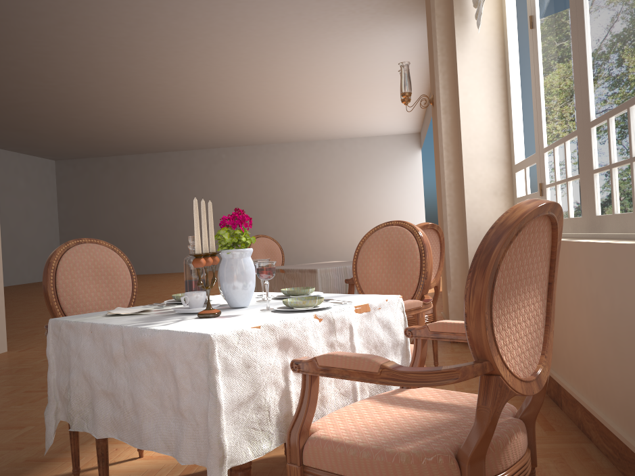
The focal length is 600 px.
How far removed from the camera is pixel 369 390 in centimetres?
175

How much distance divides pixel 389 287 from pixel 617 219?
3.10 ft

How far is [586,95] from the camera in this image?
2637 mm

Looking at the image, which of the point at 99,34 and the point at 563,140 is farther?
the point at 99,34

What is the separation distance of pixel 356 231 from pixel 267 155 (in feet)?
12.5

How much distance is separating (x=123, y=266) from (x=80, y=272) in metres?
0.19

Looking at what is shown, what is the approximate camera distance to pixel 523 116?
394 centimetres

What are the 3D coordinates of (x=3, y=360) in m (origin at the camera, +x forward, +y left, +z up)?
(5.08, 2.63, -1.03)

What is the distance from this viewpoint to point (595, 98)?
256 centimetres

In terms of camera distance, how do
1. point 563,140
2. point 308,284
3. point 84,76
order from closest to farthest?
point 563,140 → point 308,284 → point 84,76

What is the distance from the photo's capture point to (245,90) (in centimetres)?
1238

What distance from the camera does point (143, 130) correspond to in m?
16.0

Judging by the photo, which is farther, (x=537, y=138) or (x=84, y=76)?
(x=84, y=76)

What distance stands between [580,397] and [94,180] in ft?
65.4

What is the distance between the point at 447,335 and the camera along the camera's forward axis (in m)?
1.64

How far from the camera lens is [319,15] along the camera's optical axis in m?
8.45

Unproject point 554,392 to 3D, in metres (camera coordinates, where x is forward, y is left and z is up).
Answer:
(2.92, -1.16, -0.76)

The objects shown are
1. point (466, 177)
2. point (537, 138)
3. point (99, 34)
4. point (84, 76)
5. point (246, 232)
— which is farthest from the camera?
point (84, 76)

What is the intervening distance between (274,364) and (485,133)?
3.42 meters

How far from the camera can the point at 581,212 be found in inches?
112

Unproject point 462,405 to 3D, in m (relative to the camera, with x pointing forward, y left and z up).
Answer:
(1.51, -0.37, -0.42)

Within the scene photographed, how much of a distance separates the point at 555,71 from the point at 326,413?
2390 mm
